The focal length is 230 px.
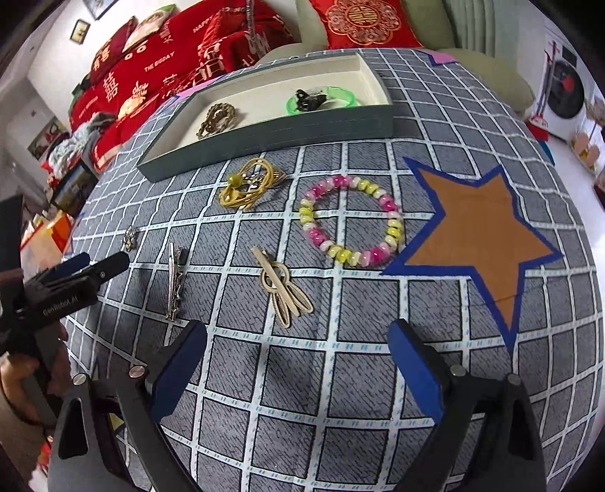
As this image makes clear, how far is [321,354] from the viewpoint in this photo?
11.8 cm

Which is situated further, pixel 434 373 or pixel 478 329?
pixel 478 329

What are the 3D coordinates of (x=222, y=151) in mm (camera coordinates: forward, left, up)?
(208, 74, 107)

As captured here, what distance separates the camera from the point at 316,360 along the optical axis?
4.62 inches

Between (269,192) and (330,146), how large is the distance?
0.231 ft

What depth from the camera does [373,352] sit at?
0.112m

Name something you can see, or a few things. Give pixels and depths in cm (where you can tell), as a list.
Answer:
- pink-and-yellow beaded bracelet (351, 223)
- beige hair clip (282, 288): 13.9 cm

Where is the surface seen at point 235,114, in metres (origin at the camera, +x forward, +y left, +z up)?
(0.266, 0.083, 0.197)

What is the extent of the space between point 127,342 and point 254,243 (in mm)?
145

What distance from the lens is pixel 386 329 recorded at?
11.5 cm

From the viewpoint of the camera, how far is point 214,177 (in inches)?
8.25

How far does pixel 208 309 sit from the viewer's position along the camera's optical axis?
14.8cm

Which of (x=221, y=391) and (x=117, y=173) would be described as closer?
(x=221, y=391)

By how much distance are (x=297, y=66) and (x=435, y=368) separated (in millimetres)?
398

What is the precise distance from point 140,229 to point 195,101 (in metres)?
0.264

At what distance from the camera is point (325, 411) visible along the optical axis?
10.3cm

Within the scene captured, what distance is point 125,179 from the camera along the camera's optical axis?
0.979ft
